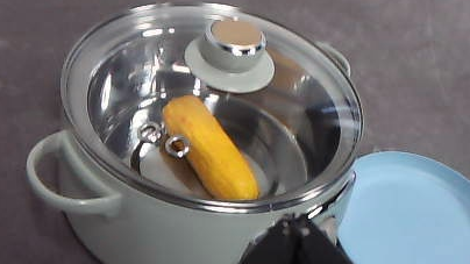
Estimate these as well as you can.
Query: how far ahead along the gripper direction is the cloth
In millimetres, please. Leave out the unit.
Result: Not in the image
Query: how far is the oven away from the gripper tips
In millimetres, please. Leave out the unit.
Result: Not in view
Query: how much do we shift the wrist sideways to center the fingers on the corn @ (x=209, y=148)
In millimetres, please.
Result: left by 72
